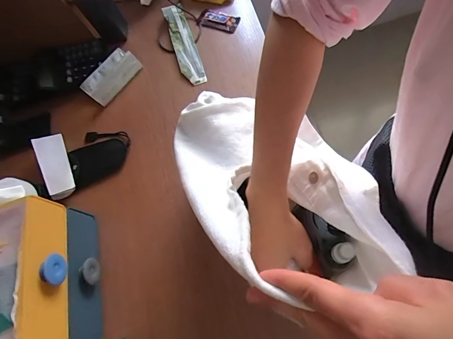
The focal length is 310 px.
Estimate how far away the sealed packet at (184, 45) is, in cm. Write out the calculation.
Endpoints: (170, 5), (197, 85)
Actual size ≈ 17.6 cm
Size in the image = √((197 − 170)² + (85 − 5)²) = 84 px
Distance = focal length × actual size ÷ size in the image = 310 × 17.6 ÷ 84 = 65.0 cm
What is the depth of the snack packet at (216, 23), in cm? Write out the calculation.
Endpoints: (200, 16), (238, 26)
Actual size ≈ 8.3 cm
Size in the image = √((238 − 200)² + (26 − 16)²) = 39 px
Distance = focal length × actual size ÷ size in the image = 310 × 8.3 ÷ 39 = 66.0 cm
